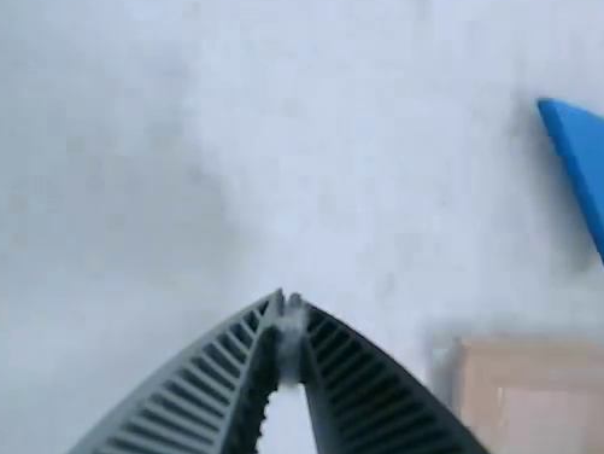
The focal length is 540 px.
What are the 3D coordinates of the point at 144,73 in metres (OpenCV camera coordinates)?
(-0.040, -0.039, 0.138)

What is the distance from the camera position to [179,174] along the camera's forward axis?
0.142 m

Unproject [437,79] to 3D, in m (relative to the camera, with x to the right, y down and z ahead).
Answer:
(0.034, -0.037, 0.136)

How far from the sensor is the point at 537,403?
150 mm

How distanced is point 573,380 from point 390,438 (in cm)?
8.7

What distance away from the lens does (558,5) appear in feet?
0.433

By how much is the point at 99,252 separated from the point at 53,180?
0.022m

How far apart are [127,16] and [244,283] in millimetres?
74

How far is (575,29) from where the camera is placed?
133 mm

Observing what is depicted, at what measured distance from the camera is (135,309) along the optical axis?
150 mm

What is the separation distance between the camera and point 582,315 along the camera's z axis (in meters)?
0.146

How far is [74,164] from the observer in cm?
14.3

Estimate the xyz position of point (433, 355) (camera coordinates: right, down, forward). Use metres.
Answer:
(0.036, 0.035, 0.150)

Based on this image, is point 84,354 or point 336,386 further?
point 84,354

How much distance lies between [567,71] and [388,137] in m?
0.047

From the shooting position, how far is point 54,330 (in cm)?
15.1

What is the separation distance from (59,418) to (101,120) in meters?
0.084

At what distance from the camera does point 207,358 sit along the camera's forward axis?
0.332ft

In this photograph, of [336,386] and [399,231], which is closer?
[336,386]

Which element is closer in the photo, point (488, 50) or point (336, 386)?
point (336, 386)
